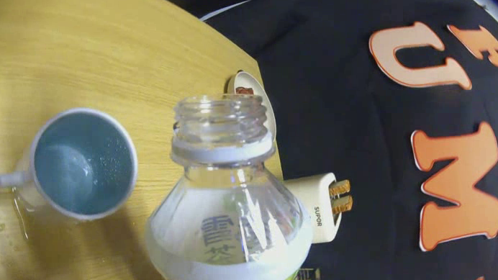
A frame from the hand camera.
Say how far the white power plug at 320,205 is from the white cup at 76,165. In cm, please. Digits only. 35.0
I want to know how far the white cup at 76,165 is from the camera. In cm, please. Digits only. 19.3
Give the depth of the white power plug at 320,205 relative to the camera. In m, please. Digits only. 0.358
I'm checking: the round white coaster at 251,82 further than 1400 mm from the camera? no
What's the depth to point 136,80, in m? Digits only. 0.326
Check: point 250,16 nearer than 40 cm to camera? no
